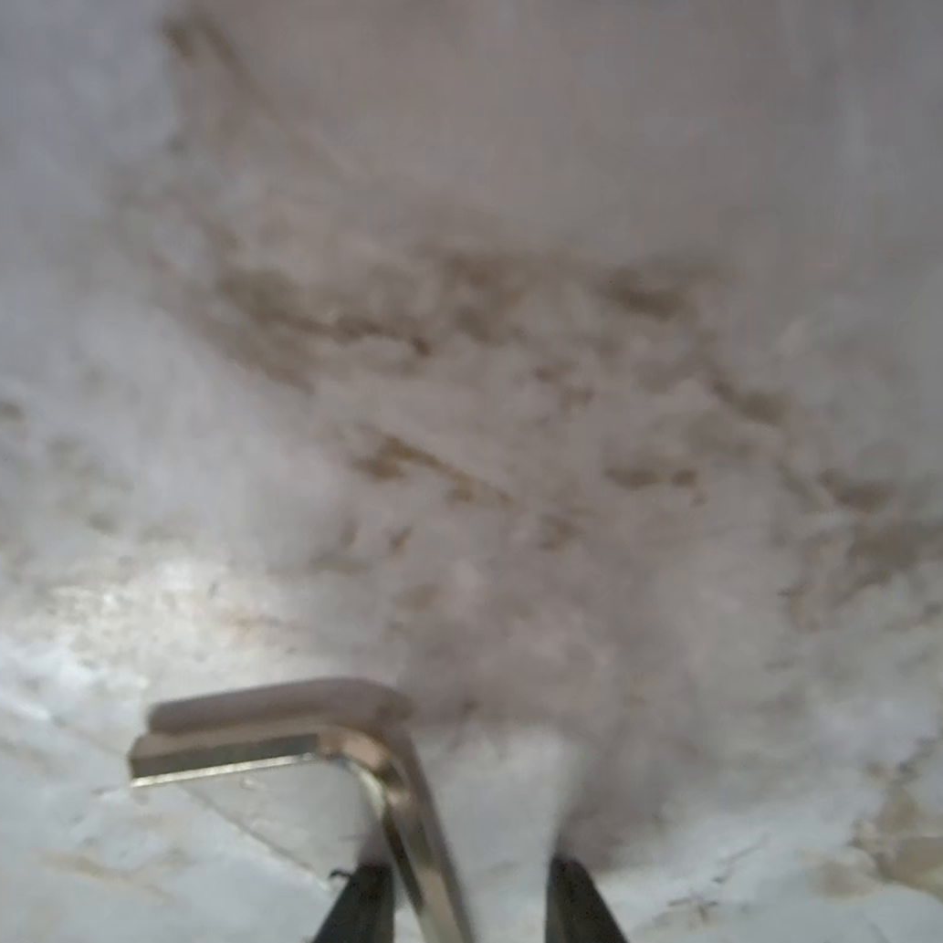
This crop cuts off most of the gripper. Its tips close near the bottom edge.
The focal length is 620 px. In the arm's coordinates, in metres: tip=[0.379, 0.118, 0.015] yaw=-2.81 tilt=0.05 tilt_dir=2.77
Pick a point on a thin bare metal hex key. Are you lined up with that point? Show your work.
Thin bare metal hex key: pixel (403, 811)
Spot straight below the gripper: (475, 886)
Offset right in the picture ≈ -0.009 m
Offset up in the picture ≈ 0.019 m
Picture right, in the arm's axes = (cos(yaw), sin(yaw)) = (cos(-2.81), sin(-2.81)) = (-0.946, -0.326)
Picture up, in the arm's axes = (-sin(yaw), cos(yaw)) = (0.326, -0.946)
Move = offset right × picture right + offset up × picture up = -0.009 × (-0.946, -0.326) + 0.019 × (0.326, -0.946) = (0.015, -0.015) m
Goal = tip + move = (0.379, 0.118) + (0.015, -0.015) = (0.394, 0.103) m
Length of the move = √(0.015² + (-0.015)²) = 0.021 m
Lined up (within 0.02 m)? 0.021 ≥ 0.02, so no
